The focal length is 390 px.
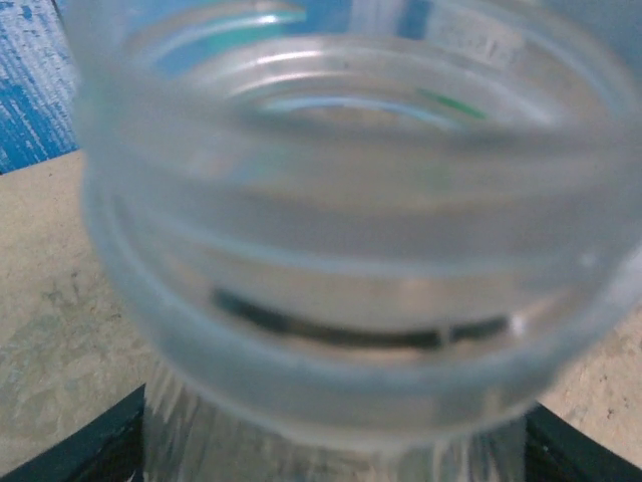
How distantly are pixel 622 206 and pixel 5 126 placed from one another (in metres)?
0.498

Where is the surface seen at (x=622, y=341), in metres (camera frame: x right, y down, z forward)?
(0.178, 0.060, 0.230)

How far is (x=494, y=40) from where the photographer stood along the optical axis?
15.01 inches

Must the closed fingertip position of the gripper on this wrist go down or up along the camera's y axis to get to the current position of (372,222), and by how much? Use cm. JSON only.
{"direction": "up", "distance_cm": 4.7}

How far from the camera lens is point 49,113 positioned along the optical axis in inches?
12.94

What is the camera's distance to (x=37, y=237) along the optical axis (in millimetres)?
273

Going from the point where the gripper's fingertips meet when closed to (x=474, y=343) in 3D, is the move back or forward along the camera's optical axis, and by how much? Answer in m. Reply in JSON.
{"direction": "forward", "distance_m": 0.143}

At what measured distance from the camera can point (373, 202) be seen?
295 millimetres

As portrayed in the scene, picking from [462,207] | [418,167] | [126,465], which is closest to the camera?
[126,465]

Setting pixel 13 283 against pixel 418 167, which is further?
pixel 418 167

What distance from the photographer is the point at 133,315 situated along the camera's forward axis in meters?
0.238

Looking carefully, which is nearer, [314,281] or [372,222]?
[314,281]

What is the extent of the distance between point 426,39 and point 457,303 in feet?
0.886

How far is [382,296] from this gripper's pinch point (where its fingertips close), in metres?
0.163

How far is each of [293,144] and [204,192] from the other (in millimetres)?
83

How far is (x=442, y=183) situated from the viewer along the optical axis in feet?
1.017

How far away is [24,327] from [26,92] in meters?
0.200

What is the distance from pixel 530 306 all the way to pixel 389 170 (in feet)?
0.470

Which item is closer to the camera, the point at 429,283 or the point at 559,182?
the point at 429,283

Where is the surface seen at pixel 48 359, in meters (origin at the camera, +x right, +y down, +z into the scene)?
(-0.152, 0.066, 0.215)

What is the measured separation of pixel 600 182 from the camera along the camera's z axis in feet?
1.033

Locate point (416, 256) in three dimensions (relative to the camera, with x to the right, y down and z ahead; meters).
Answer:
(0.065, 0.010, 0.272)

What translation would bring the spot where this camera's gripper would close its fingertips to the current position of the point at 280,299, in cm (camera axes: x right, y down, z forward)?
(-2.8, 0.5, 15.9)

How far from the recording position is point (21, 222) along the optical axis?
28.2cm

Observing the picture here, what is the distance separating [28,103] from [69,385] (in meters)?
0.242

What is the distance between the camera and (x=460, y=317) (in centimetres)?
24.9

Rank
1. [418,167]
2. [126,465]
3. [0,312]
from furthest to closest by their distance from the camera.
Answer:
[418,167], [0,312], [126,465]
